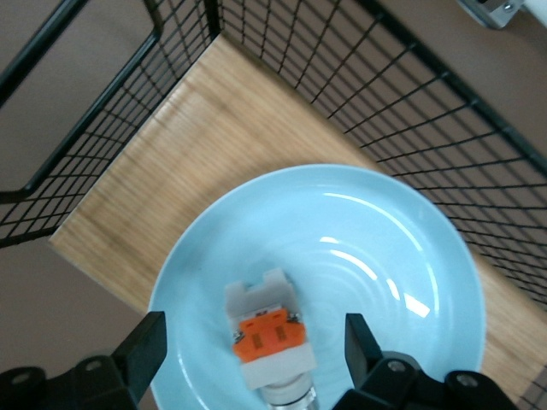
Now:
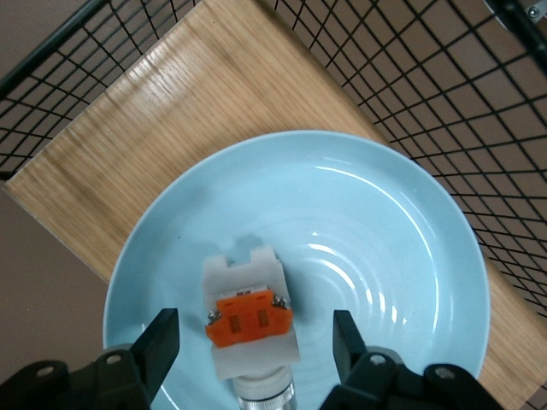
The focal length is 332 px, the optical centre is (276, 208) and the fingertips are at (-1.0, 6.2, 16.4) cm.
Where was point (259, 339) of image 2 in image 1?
[279, 352]
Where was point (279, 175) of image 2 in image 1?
[282, 205]
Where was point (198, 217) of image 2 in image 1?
[216, 250]
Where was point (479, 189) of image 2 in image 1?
[475, 199]
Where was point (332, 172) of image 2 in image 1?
[329, 196]
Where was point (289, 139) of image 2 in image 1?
[289, 174]
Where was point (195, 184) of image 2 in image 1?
[209, 223]
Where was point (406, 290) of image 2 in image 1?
[407, 293]
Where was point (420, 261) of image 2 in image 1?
[418, 266]
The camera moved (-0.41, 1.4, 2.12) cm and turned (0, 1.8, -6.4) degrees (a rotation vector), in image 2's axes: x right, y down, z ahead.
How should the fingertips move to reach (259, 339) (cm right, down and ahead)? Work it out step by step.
In image 1: (279, 352)
Lens distortion: small
With the camera's turn undone = (279, 352) rotated by (0, -1.8, 6.4) degrees = (253, 351)
Parallax in y = 351 - 339 = 12 px
Pixels from centre = 351 - 208 = 143 px
Depth = (focal length * move down - pixels from centre * move ahead) / parallax = (332 * 1.4 - 143 * 2.12) / 12 = (464.8 - 303.16) / 12 = 161.64 / 12 = 13.5 cm
Right of the camera = (x - centre x) * depth / focal length = (259 - 276) * 13.5 / 332 = -0.7 cm
Down from the camera = (y - centre y) * depth / focal length = (339 - 208) * 13.5 / 332 = 5.3 cm
Offset = (right, down, depth) - fingertips = (-0.7, 5.3, 13.5) - (-1.0, 6.2, 16.4) = (0.3, -0.9, -2.9) cm
Would the fingertips close on that exact spot? maybe
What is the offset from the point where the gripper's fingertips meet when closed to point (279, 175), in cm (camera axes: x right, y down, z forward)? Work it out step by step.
In image 1: (282, 205)
Lens distortion: small
With the camera's turn undone = (282, 205) rotated by (0, -1.8, 6.4) degrees = (272, 205)
Parallax in y = 205 - 175 = 30 px
Pixels from centre = 205 - 208 = -3 px
Depth = (focal length * move down - pixels from centre * move ahead) / parallax = (332 * 1.4 - (-3) * 2.12) / 30 = (464.8 - (-6.36)) / 30 = 471.16 / 30 = 15.7 cm
Right of the camera = (x - centre x) * depth / focal length = (279 - 276) * 15.7 / 332 = 0.1 cm
Down from the camera = (y - centre y) * depth / focal length = (175 - 208) * 15.7 / 332 = -1.6 cm
Offset = (right, down, depth) - fingertips = (0.1, -1.6, 15.7) - (-1.0, 6.2, 16.4) = (1.1, -7.8, -0.7) cm
Would the fingertips close on that exact spot? no
